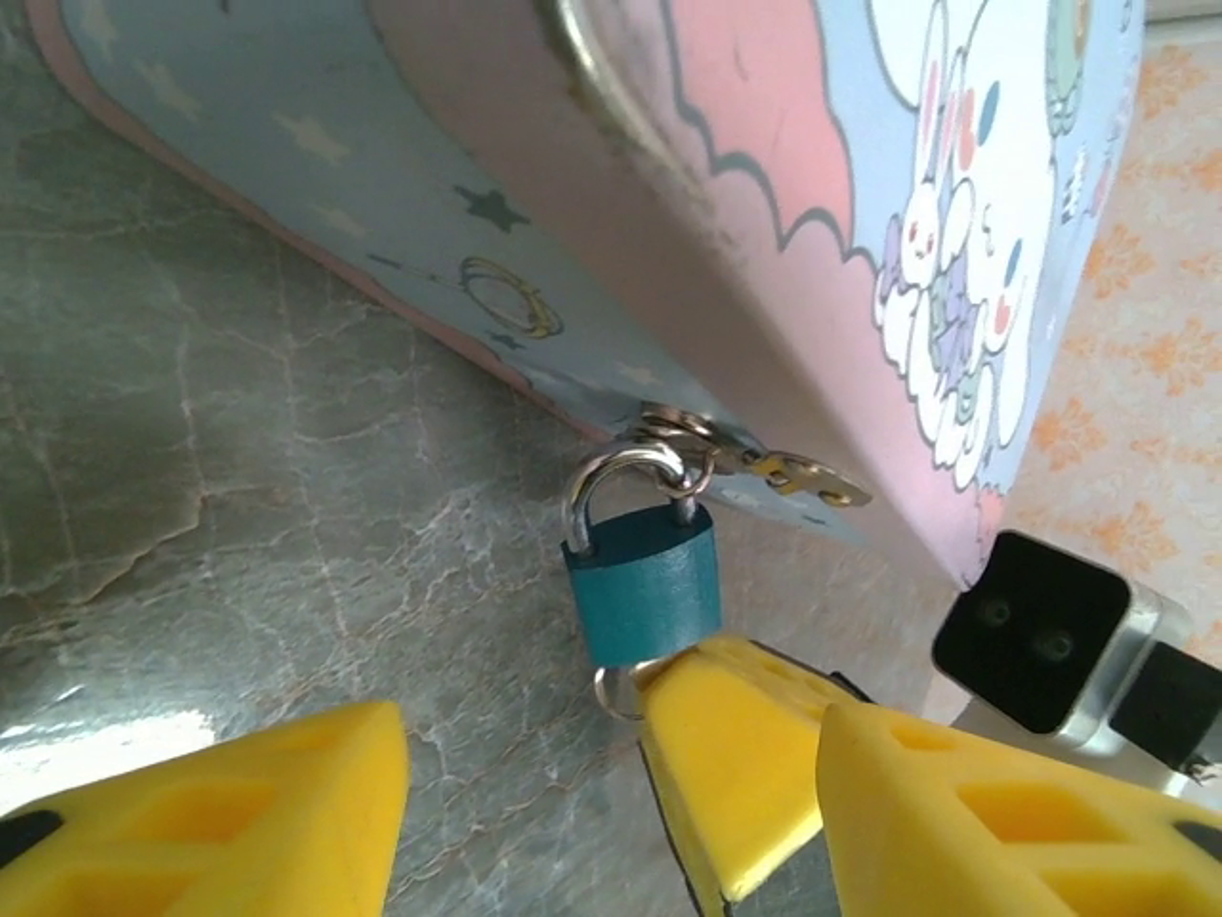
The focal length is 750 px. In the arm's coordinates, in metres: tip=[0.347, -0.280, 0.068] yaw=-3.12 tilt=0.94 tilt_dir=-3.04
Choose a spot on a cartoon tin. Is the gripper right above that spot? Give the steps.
Cartoon tin: at (764, 230)
Spot straight below the gripper: (348, 600)
Error right in the image ≈ -0.002 m
Error up in the image ≈ 0.062 m
Image right, in the arm's axes = (cos(yaw), sin(yaw)) = (cos(-3.12), sin(-3.12)) = (-1.000, -0.022)
Image up, in the arm's axes = (-sin(yaw), cos(yaw)) = (0.022, -1.000)
Move = error right · image right + error up · image up = -0.002 · (-1.000, -0.022) + 0.062 · (0.022, -1.000) = (0.003, -0.062) m
New position = tip + move = (0.347, -0.280) + (0.003, -0.062) = (0.350, -0.342) m
Length of the move = √(0.003² + (-0.062)²) = 0.062 m
Lined up (within 0.02 m)? 0.062 ≥ 0.02, so no
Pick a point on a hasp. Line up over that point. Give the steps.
Hasp: at (755, 459)
Spot straight below the gripper: (348, 600)
Error right in the image ≈ 0.034 m
Error up in the image ≈ 0.026 m
Image right, in the arm's axes = (cos(yaw), sin(yaw)) = (cos(-3.12), sin(-3.12)) = (-1.000, -0.022)
Image up, in the arm's axes = (-sin(yaw), cos(yaw)) = (0.022, -1.000)
Move = error right · image right + error up · image up = 0.034 · (-1.000, -0.022) + 0.026 · (0.022, -1.000) = (-0.033, -0.027) m
New position = tip + move = (0.347, -0.280) + (-0.033, -0.027) = (0.314, -0.307) m
Length of the move = √((-0.033)² + (-0.027)²) = 0.043 m
Lined up already (within 0.02 m)? 0.043 ≥ 0.02, so no
